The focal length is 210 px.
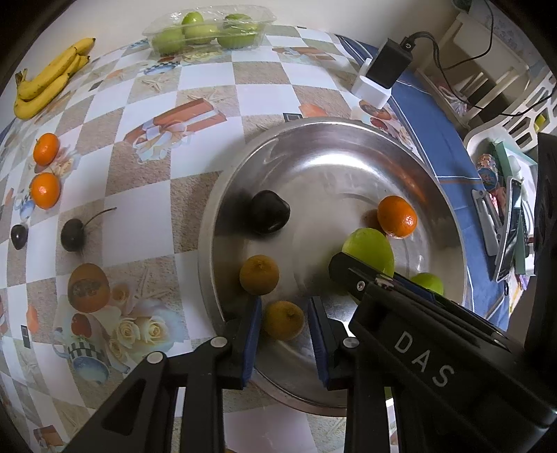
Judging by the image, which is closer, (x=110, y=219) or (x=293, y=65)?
(x=110, y=219)

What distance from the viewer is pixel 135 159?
148mm

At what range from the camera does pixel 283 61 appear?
0.712ft

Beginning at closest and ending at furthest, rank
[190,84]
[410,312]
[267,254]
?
[410,312]
[267,254]
[190,84]

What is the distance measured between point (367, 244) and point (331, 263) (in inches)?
1.06

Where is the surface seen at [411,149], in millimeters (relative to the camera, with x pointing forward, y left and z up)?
(221, -168, 124)

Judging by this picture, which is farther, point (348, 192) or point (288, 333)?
point (348, 192)

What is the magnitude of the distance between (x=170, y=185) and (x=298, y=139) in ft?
0.356

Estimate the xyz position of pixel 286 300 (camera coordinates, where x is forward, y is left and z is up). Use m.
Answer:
(0.148, -0.003, -0.039)

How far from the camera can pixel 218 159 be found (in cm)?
16.3

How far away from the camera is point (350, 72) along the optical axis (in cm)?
24.3

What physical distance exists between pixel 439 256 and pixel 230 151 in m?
0.227

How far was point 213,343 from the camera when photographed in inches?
2.89

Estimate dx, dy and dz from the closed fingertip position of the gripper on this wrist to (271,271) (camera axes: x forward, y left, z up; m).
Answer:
(0.000, 0.007, 0.018)

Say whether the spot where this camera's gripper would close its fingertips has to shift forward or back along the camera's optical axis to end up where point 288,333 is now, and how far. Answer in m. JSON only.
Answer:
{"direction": "back", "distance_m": 0.022}

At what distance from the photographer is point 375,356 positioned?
0.209ft

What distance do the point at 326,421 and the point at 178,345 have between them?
129 millimetres

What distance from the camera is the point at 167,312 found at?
0.426ft

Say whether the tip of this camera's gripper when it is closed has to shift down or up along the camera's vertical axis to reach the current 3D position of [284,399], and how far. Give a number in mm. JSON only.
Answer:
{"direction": "down", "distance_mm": 55}

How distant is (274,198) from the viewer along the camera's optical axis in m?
0.141

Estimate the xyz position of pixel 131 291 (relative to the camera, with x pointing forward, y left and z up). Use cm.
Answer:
(12.6, 11.1, -3.4)

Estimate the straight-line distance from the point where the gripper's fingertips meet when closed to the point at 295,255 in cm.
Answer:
3.9

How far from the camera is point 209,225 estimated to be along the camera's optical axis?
117mm

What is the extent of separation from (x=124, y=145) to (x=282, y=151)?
6.07 inches

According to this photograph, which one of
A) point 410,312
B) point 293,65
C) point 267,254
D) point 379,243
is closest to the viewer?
point 410,312

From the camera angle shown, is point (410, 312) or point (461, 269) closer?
point (410, 312)

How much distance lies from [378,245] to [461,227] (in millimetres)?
197
